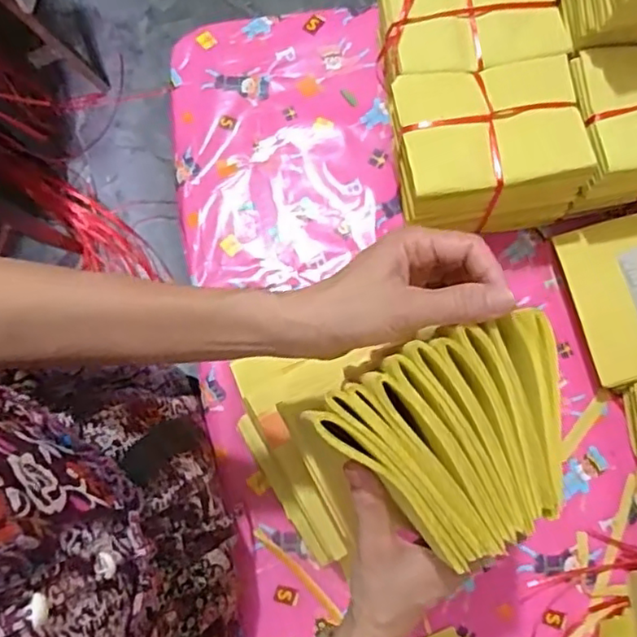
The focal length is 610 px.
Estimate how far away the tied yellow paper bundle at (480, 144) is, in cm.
61.5
